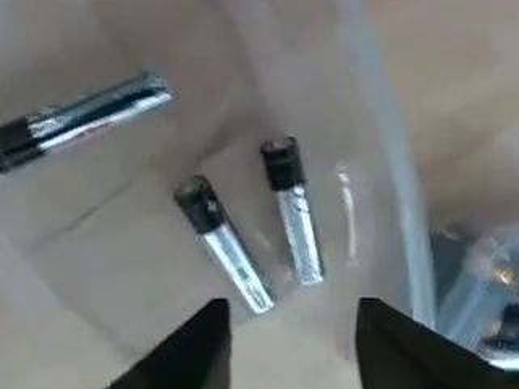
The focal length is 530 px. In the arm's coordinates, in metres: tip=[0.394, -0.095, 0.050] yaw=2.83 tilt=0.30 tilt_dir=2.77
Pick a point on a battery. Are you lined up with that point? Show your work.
Battery: pixel (196, 197)
Where the gripper would land: (235, 236)
Gap right in the image ≈ -0.012 m
Gap up in the image ≈ 0.014 m
Image right, in the arm's axes = (cos(yaw), sin(yaw)) = (cos(2.83), sin(2.83)) = (-0.952, 0.307)
Image up, in the arm's axes = (-sin(yaw), cos(yaw)) = (-0.307, -0.952)
Move = gap right * image right + gap up * image up = -0.012 * (-0.952, 0.307) + 0.014 * (-0.307, -0.952) = (0.007, -0.017) m
Target = tip + move = (0.394, -0.095) + (0.007, -0.017) = (0.401, -0.112) m
Distance to move = sqrt(0.007^2 + (-0.017)^2) = 0.018 m
Lined up (within 0.02 m)? 0.018 < 0.02, so yes
